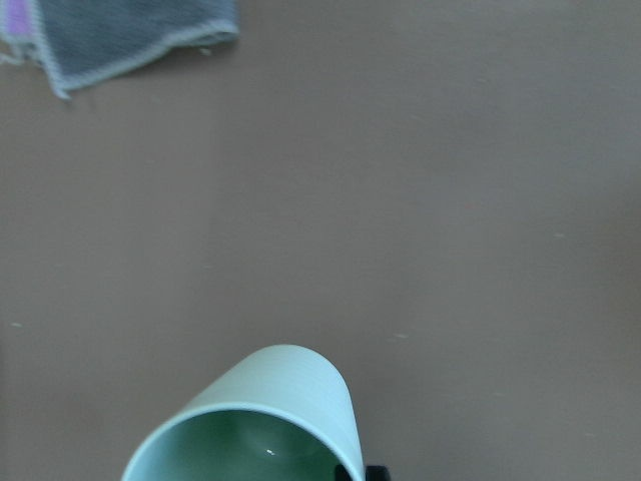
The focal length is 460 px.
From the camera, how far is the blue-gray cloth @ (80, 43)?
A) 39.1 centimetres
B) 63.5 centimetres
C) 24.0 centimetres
C
